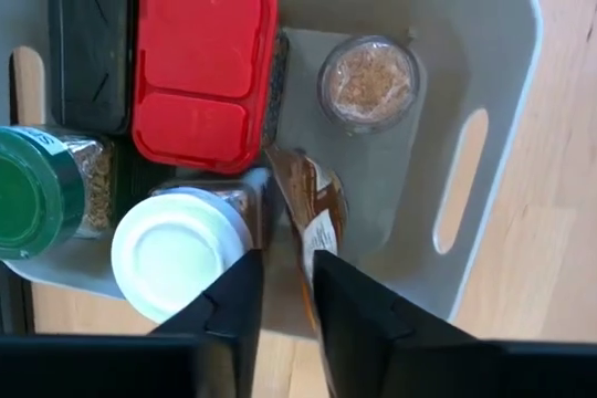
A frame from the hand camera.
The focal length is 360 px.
<question>What's the left/right, up/down, in/out move that gets the jaws onto the round jar lid at [12, 188]? Measure in inches.</question>
<answer>3.4 left, 0.8 up and 0.4 forward</answer>
